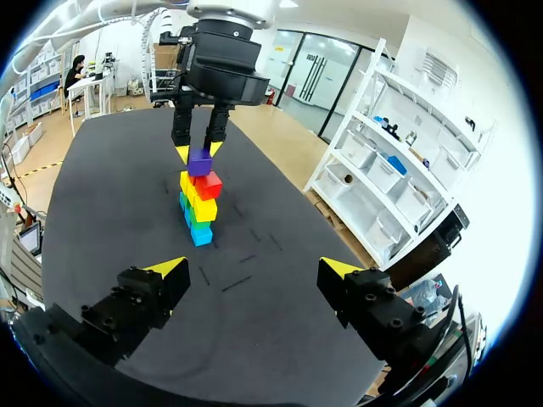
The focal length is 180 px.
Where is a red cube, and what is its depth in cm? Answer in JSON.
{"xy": [208, 186], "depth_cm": 25.0}
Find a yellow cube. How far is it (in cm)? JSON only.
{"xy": [204, 208], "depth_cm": 26.3}
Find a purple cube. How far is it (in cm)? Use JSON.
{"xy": [200, 161], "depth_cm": 23.1}
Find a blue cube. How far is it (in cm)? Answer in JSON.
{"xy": [202, 236], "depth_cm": 29.0}
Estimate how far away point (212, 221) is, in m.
0.350
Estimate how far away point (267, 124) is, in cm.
290.9
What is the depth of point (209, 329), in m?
0.205
